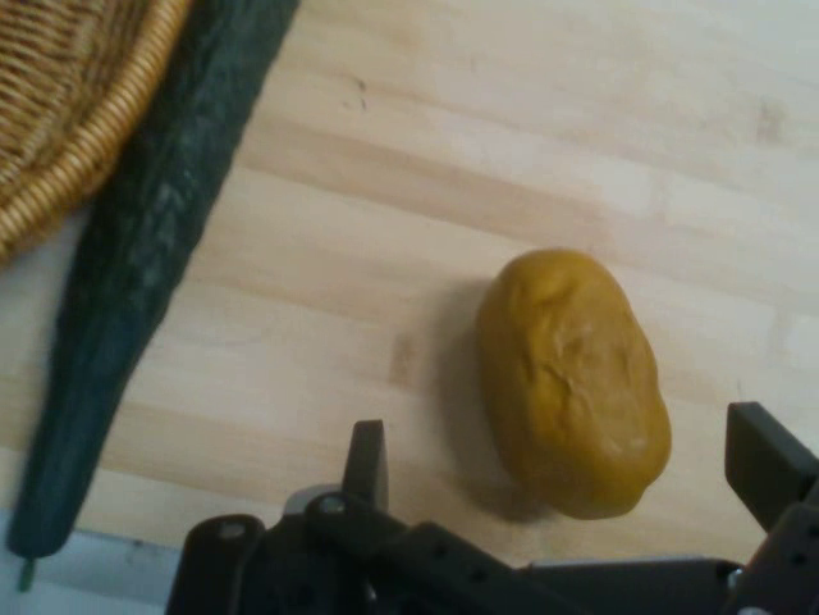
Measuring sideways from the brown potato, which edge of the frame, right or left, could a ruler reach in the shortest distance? Right.
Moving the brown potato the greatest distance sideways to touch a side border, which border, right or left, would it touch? Left.
